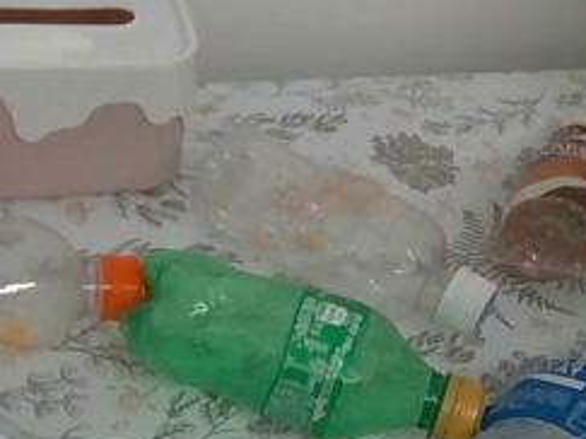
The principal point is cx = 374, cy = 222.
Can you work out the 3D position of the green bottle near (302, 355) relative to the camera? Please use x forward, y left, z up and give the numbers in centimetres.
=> (39.9, 3.1, -5.6)
